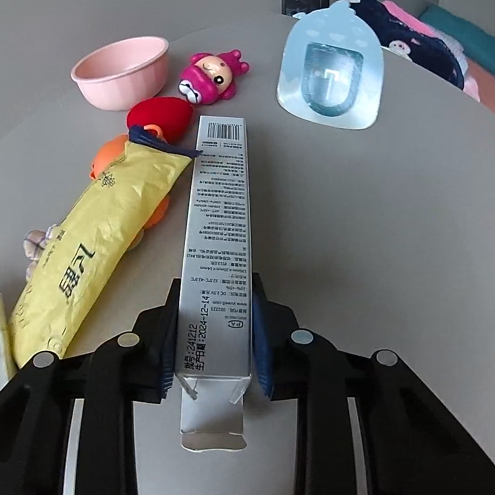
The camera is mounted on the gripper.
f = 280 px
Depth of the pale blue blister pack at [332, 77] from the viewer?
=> Its depth is about 18.1 centimetres.
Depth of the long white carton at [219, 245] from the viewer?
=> Its depth is about 11.3 centimetres.
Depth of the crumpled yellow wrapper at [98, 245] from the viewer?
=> Its depth is about 11.1 centimetres.
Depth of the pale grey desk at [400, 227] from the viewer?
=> Its depth is about 14.2 centimetres.
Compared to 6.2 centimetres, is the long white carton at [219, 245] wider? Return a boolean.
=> false
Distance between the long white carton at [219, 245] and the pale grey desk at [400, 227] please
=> The distance is about 11.2 centimetres.
